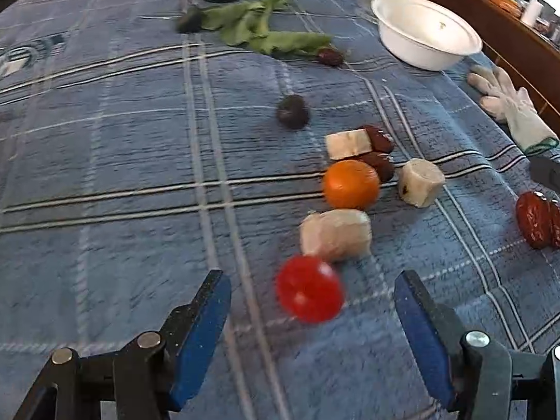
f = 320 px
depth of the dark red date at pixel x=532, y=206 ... 21 centimeters
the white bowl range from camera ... 40 centimeters
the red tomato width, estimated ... 3 centimeters
